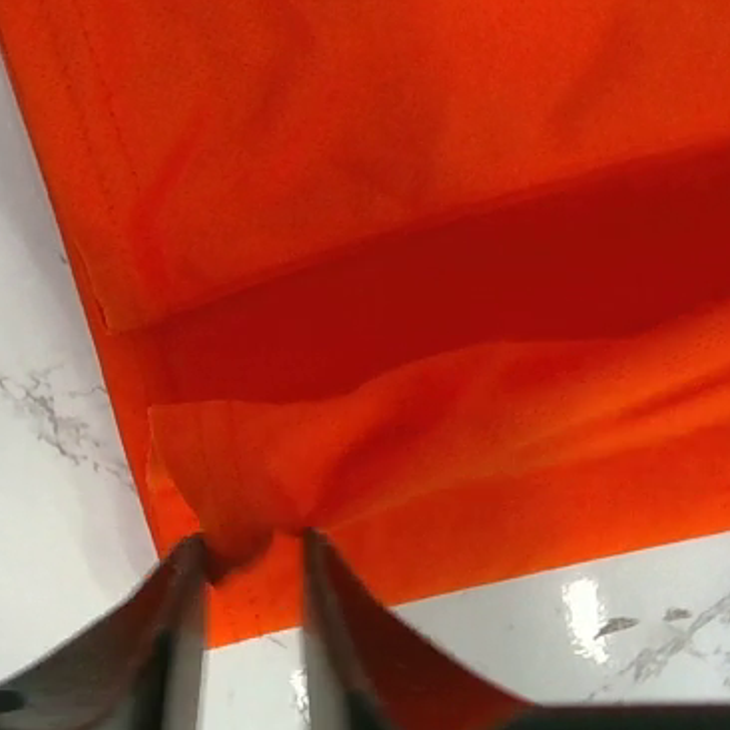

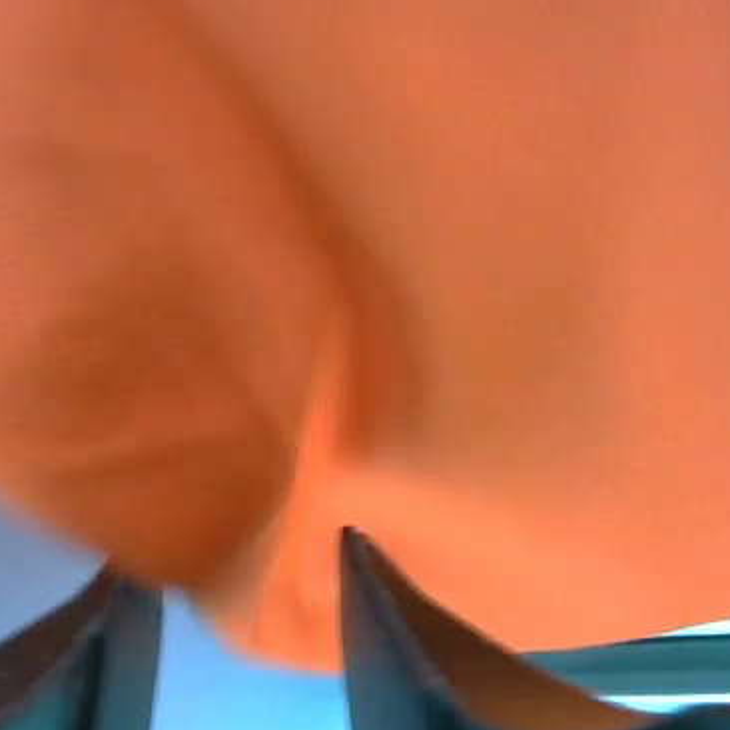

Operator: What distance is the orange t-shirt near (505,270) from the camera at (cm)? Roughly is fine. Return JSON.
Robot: {"value_cm": 14}
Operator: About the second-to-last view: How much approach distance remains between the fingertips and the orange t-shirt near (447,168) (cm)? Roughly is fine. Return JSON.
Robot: {"value_cm": 8}
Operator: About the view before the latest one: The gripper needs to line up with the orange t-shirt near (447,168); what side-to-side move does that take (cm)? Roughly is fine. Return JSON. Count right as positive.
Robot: {"right_cm": 4}
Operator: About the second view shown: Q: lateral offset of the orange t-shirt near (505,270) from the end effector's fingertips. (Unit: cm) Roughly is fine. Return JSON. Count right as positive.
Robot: {"right_cm": 5}
